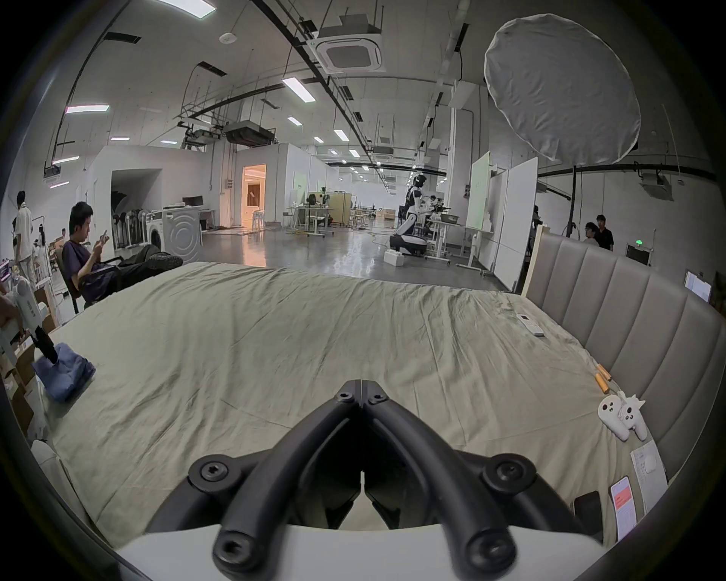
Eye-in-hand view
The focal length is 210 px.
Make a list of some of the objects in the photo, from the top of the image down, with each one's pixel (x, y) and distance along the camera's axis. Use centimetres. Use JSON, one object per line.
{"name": "white partition board", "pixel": [480, 171], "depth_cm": 330.0}
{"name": "white partition board", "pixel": [520, 197], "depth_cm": 218.8}
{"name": "white humanoid robot", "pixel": [403, 240], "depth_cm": 383.9}
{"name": "white partition board", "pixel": [486, 255], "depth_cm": 349.7}

